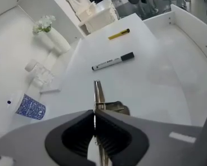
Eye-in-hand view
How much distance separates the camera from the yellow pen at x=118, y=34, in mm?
329 millimeters from the camera.
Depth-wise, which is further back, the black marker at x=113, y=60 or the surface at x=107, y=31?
The surface at x=107, y=31 sits farther back.
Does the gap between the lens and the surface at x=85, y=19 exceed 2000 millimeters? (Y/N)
N
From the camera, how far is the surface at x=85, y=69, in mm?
Roughly 331 millimeters from the viewpoint.
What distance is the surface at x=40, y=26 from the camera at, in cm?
Roughly 29.9 centimeters.
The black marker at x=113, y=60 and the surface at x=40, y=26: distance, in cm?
It's about 40.8 centimeters.
